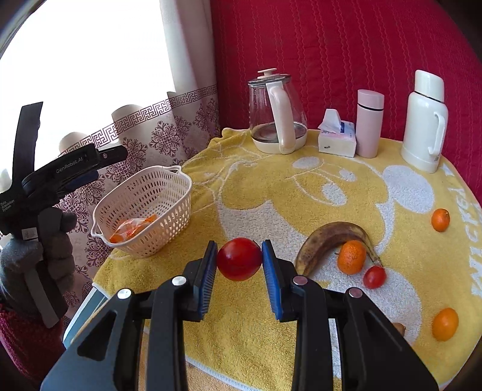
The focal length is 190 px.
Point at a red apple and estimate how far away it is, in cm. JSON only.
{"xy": [239, 259], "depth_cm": 10.8}
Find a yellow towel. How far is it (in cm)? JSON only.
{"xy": [271, 192], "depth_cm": 32.5}
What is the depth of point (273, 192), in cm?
32.6
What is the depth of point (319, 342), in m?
0.043
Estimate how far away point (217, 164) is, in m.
0.452
